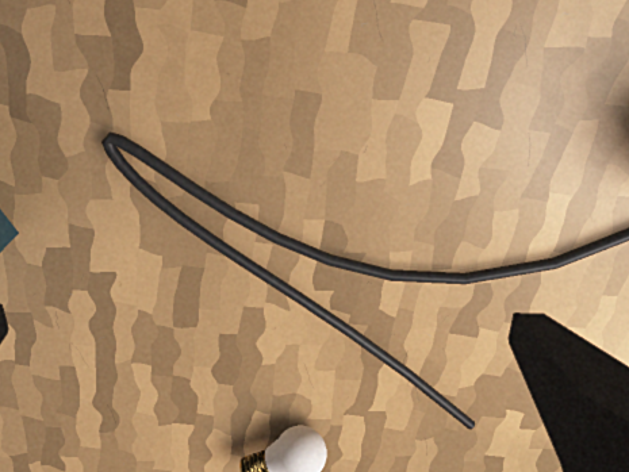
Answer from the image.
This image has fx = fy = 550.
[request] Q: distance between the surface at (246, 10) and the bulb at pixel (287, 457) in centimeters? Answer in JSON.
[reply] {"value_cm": 18.8}
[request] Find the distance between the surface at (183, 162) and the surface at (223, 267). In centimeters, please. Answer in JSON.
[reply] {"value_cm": 4.7}
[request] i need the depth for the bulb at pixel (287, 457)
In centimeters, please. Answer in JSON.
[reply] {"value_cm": 24.7}
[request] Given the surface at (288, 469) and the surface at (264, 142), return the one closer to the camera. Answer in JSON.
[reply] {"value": "surface at (264, 142)"}
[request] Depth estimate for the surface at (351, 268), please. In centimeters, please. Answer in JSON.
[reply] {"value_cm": 22.0}
